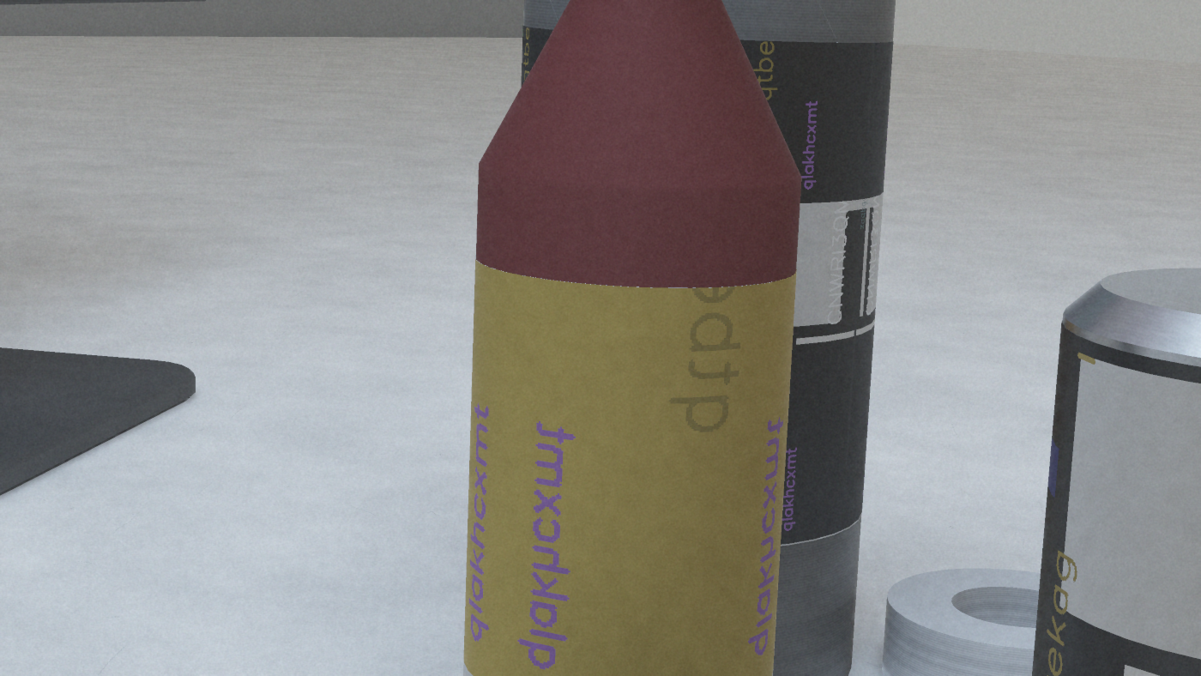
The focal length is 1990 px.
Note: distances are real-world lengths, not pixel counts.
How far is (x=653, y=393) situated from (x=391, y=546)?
229 millimetres

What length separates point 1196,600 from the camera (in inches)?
8.61

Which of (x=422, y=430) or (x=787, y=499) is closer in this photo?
(x=787, y=499)

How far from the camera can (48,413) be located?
0.689 meters

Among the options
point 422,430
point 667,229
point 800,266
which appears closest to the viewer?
point 667,229

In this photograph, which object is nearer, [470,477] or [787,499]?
[470,477]

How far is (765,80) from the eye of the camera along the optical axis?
1.428 feet

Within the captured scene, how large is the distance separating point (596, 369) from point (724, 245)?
0.033m

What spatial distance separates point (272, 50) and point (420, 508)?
3.167m

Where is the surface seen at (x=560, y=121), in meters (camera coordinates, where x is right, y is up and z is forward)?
(-0.007, 0.041, 0.373)

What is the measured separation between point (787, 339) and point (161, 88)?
7.308 feet

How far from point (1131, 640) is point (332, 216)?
113.7 centimetres

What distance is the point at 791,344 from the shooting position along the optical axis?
396 millimetres

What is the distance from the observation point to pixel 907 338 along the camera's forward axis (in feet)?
3.156

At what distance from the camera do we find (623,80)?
14.62 inches

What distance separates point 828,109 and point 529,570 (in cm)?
13.0

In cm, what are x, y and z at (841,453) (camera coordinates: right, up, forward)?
(5.7, -2.7, 46.7)

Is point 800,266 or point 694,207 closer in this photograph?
point 694,207

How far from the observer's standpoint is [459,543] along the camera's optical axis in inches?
23.23

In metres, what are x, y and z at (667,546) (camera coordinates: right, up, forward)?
(0.013, -0.040, 0.378)

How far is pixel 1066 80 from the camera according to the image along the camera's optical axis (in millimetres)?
3797

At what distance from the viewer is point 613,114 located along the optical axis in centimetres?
37.0

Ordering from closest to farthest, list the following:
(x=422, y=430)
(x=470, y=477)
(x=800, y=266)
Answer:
(x=470, y=477)
(x=800, y=266)
(x=422, y=430)
